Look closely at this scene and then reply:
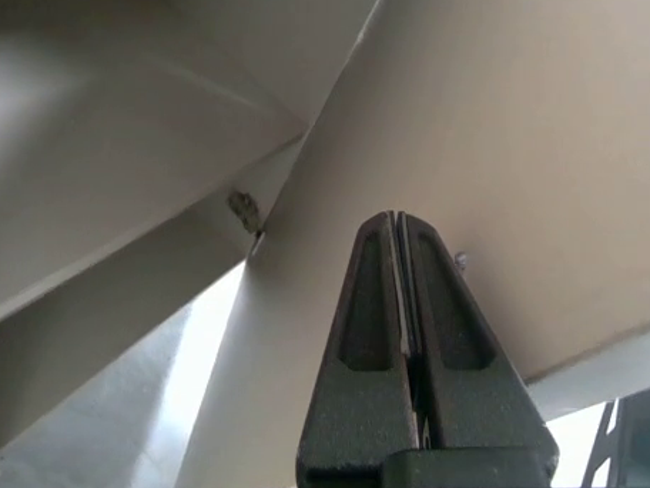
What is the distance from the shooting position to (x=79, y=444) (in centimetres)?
64.5

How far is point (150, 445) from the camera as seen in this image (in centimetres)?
69.1

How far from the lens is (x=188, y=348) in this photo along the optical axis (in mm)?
779

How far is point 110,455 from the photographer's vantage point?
65.8 centimetres

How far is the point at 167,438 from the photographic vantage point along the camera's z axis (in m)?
0.706

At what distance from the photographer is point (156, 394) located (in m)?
0.725
